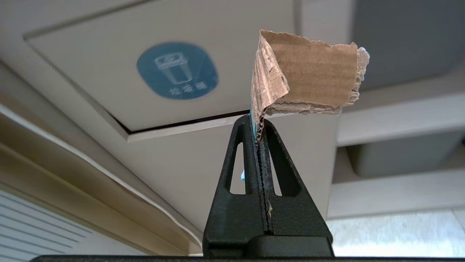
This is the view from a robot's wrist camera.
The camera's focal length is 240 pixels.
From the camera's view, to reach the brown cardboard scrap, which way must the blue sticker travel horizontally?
right
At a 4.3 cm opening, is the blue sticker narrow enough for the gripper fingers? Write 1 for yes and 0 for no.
0
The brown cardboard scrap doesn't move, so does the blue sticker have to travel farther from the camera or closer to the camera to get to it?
closer
